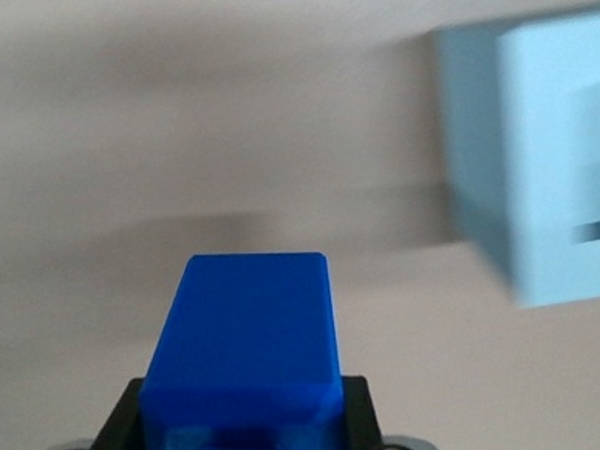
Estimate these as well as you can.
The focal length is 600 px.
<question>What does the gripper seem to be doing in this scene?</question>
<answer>holding and moving a dark blue block</answer>
<question>Camera-wise, the small bright-blue plastic block seen at (245,379) or point (33,320), which is closer?</question>
<answer>the small bright-blue plastic block seen at (245,379)</answer>
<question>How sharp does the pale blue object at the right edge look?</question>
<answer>blurry</answer>
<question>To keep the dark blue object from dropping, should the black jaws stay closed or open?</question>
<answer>closed</answer>
<question>How far does the camera sit from point (266,449)? [inches]</question>
<answer>Looks like 5.3 in.</answer>
